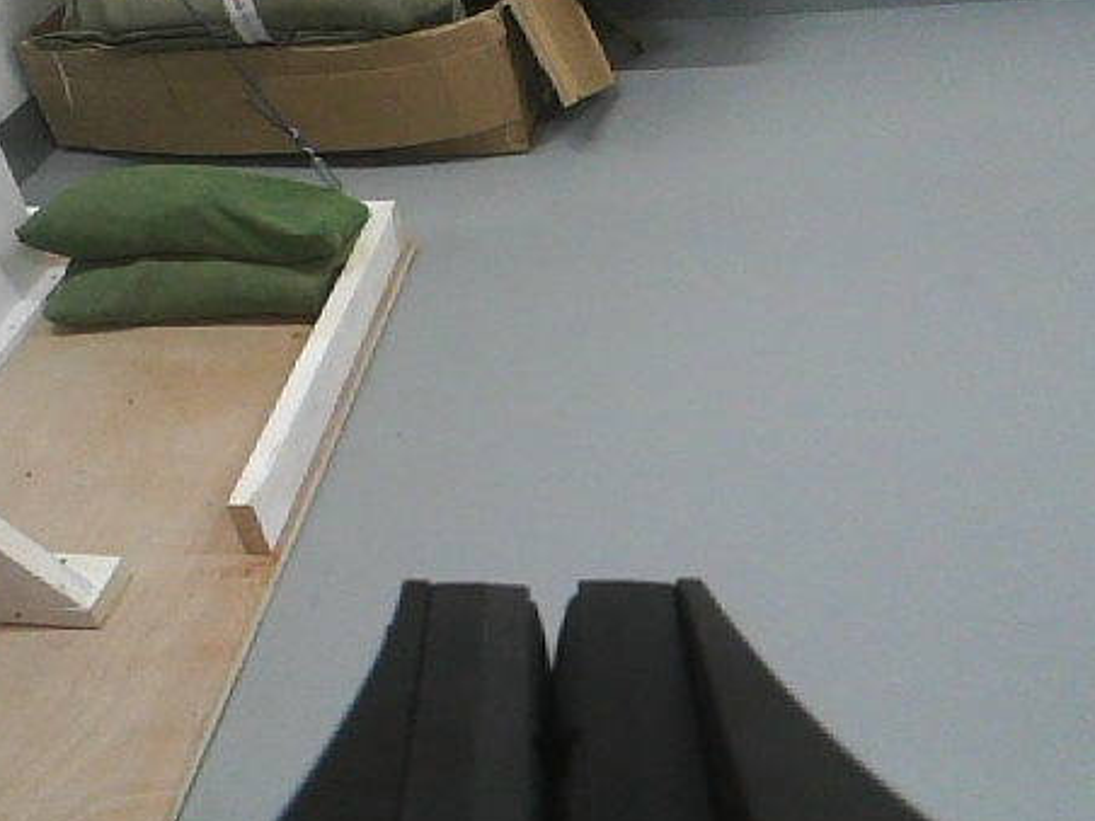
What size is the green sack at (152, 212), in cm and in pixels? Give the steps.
True span ≈ 47.0 cm
Edge pixels: (37, 211), (367, 216)
Span in the image = √((367 − 37)² + (216 − 211)²) = 330 px
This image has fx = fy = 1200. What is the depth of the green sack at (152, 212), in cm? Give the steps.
Depth = focal length × true span ÷ span in the image = 1200 × 47.0 ÷ 330 = 170.9 cm
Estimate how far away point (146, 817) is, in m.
1.12
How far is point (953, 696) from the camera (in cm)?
114.0
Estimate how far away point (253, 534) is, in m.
1.36
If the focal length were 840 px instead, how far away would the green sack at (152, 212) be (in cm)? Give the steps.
Depth = focal length × true span ÷ span in the image = 840 × 47.0 ÷ 330 = 119.6 cm
